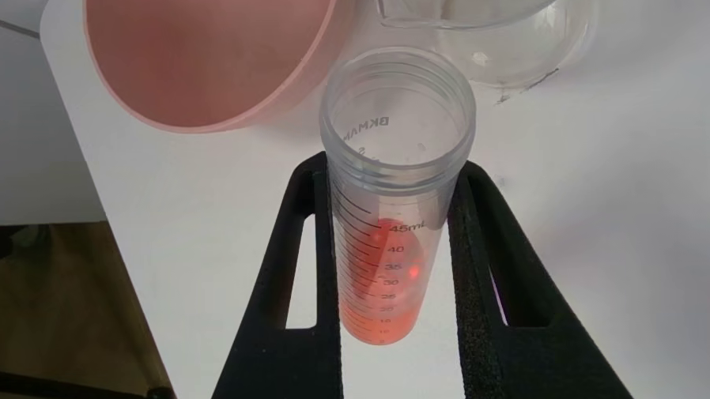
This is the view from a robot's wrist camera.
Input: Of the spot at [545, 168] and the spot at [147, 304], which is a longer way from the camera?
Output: The spot at [147, 304].
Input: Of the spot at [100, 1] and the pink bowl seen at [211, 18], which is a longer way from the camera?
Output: The pink bowl seen at [211, 18].
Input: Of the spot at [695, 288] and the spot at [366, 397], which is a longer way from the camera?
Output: The spot at [366, 397].
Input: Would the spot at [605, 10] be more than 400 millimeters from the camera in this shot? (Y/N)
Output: N.
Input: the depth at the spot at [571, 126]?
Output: Around 254 millimeters.
